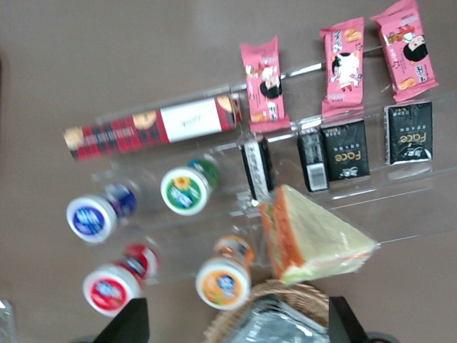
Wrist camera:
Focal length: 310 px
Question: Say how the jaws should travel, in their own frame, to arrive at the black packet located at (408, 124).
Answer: 18.9 cm to the right / 10.9 cm up / 23.9 cm forward

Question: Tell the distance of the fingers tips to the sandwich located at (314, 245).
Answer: roughly 16.3 cm

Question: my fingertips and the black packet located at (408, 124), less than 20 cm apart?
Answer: no

